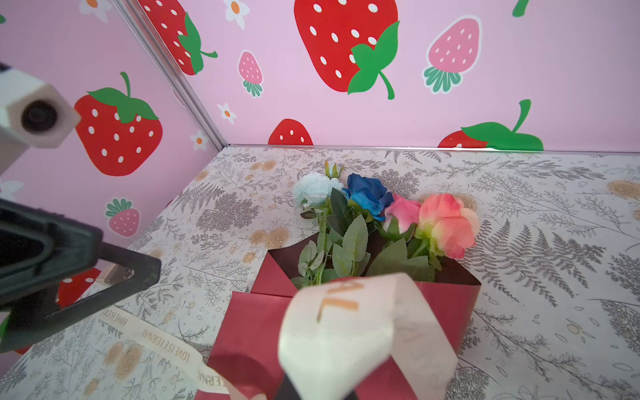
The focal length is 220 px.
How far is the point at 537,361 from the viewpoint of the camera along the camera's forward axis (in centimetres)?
20.1

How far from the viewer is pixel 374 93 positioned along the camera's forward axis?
428mm

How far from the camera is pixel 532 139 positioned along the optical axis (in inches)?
14.20

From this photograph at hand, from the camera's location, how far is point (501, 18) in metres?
0.289

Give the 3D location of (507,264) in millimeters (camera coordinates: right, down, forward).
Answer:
(221, 75, 258)

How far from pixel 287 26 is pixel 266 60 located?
89 mm

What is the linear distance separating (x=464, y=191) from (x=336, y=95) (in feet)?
0.952

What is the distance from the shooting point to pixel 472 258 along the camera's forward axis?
0.273 meters

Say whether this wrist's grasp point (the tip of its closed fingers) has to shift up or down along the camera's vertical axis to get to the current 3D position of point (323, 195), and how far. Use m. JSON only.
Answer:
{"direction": "up", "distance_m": 0.049}

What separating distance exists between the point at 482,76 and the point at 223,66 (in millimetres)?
531

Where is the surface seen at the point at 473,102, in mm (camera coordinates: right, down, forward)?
(256, -139, 364)

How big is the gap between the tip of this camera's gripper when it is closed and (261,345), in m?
0.211

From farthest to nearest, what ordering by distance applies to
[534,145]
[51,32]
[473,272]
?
[51,32], [534,145], [473,272]

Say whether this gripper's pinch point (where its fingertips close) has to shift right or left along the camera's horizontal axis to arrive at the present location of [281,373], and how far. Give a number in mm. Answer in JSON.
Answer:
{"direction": "left", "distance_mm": 35}

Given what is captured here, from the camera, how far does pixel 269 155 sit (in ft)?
1.941

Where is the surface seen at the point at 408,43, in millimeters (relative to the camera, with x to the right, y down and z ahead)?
(144, -221, 351)

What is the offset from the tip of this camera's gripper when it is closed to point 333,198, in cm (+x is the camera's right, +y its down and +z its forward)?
(2.6, -4.4, 22.3)

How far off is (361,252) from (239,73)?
0.486m

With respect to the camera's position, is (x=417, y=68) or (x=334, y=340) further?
(x=417, y=68)

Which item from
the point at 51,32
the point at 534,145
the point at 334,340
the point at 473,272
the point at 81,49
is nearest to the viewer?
the point at 334,340

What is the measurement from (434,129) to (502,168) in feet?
0.412

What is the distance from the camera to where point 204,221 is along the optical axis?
19.30 inches

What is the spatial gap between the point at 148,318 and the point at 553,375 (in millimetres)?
510

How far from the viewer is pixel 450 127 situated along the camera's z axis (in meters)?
0.406

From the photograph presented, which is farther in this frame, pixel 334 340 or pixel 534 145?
pixel 534 145

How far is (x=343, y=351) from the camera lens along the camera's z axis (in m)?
0.065

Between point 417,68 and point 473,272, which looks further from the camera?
point 417,68
